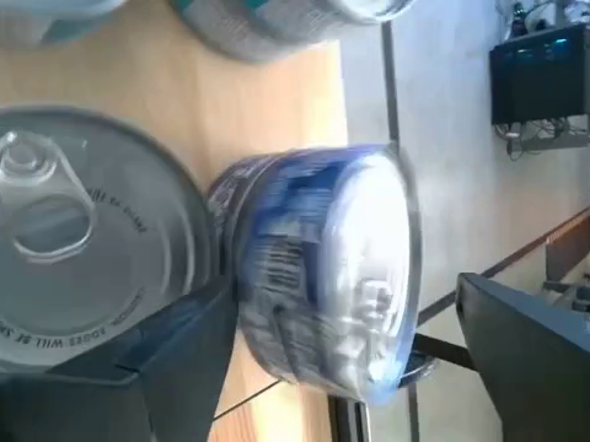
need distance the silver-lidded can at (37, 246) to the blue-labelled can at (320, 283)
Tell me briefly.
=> ~0.077 m
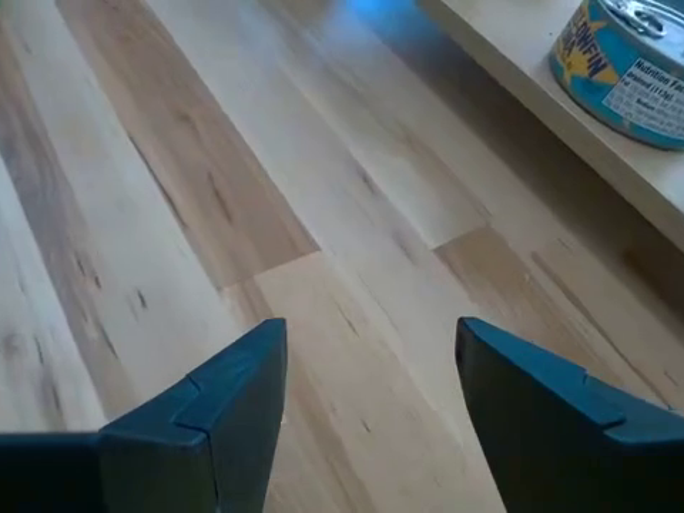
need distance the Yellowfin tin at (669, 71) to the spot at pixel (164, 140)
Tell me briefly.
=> ~0.201 m
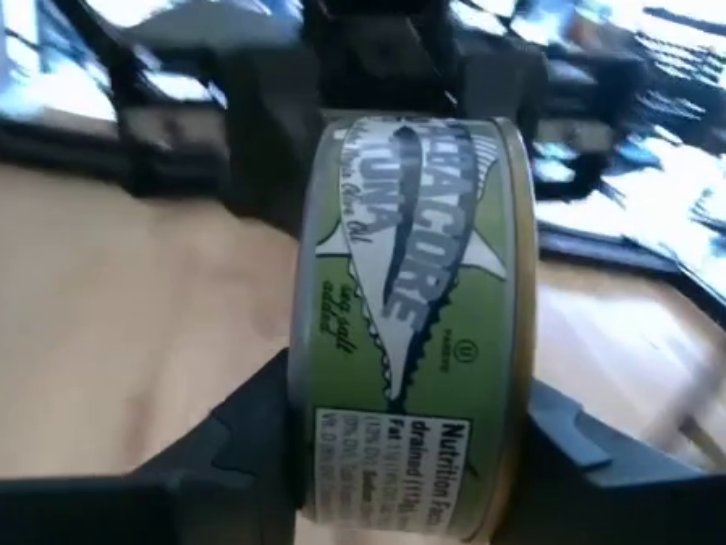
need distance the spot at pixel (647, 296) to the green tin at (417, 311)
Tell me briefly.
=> ~0.574 m
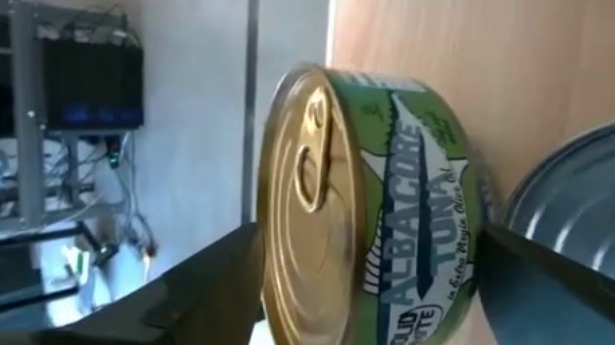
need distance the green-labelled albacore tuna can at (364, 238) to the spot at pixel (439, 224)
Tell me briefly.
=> ~0.018 m
